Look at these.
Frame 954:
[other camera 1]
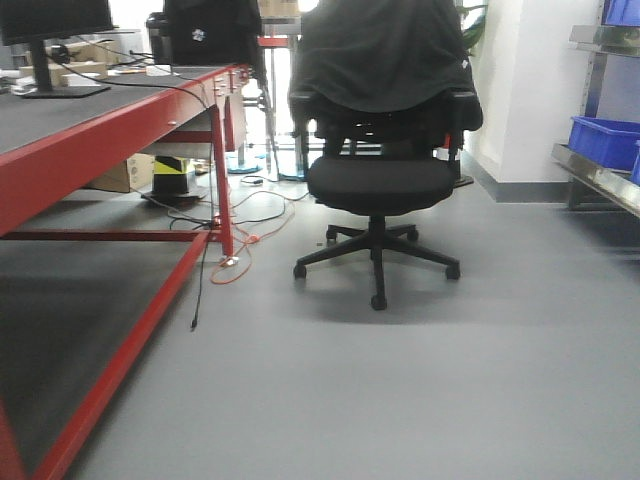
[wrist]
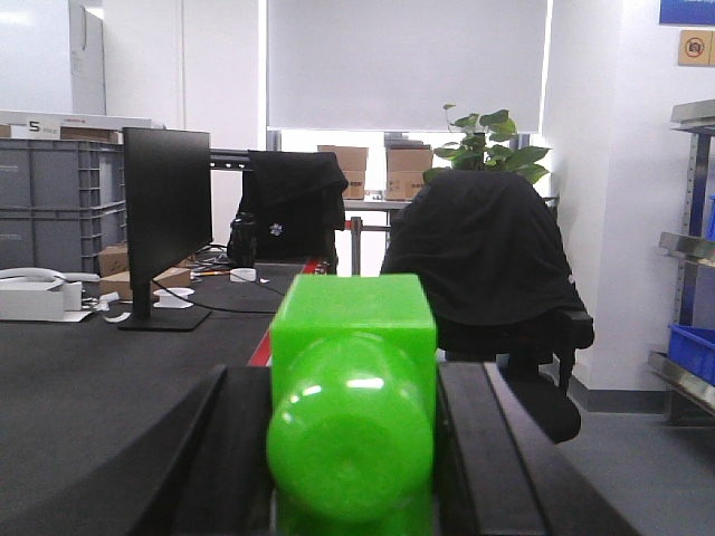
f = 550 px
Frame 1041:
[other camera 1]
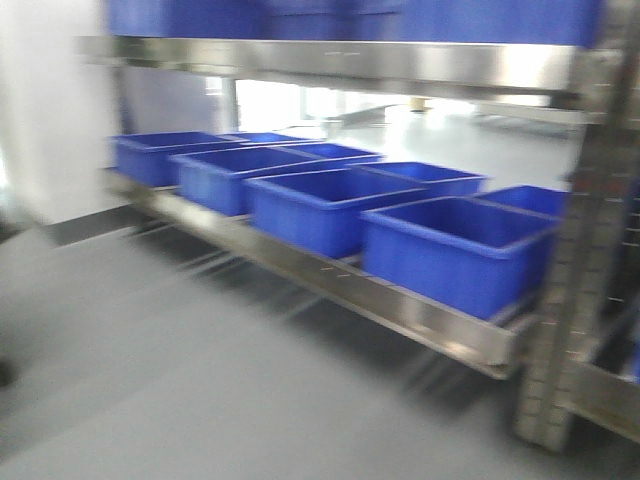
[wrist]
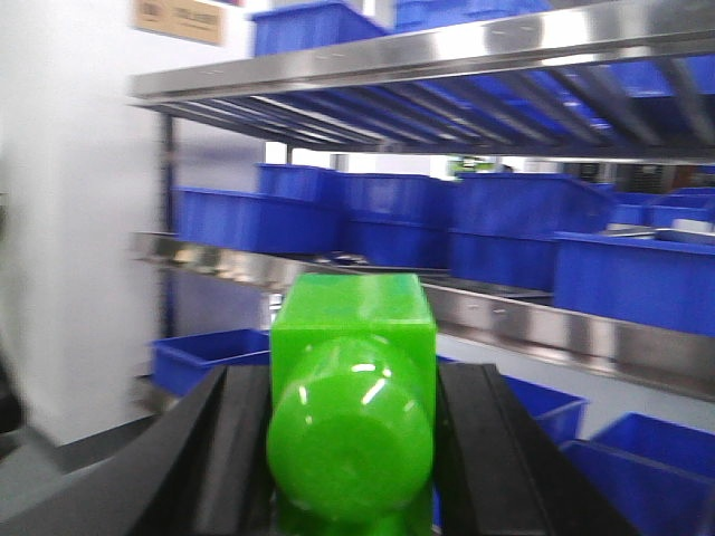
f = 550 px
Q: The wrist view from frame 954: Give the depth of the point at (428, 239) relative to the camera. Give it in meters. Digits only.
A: 1.92
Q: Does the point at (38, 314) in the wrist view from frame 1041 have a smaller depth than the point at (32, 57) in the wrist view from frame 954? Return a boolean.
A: True
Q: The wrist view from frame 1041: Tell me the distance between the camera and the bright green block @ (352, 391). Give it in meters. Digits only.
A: 0.09
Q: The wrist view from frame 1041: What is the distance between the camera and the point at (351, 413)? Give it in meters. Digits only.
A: 0.09
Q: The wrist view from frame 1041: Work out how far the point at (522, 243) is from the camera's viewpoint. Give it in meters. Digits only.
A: 1.53
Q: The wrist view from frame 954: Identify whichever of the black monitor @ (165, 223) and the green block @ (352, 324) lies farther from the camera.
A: black monitor
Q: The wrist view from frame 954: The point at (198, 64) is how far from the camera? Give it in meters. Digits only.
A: 2.91
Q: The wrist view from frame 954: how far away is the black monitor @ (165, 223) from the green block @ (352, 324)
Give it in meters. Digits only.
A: 1.18
